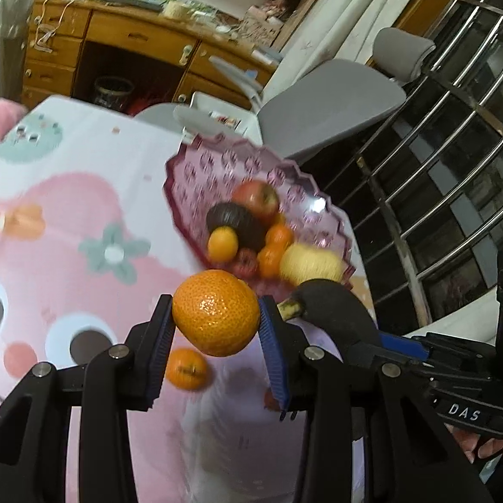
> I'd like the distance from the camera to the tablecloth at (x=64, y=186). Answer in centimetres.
28.2 cm
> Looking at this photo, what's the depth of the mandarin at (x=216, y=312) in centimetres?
9.9 cm
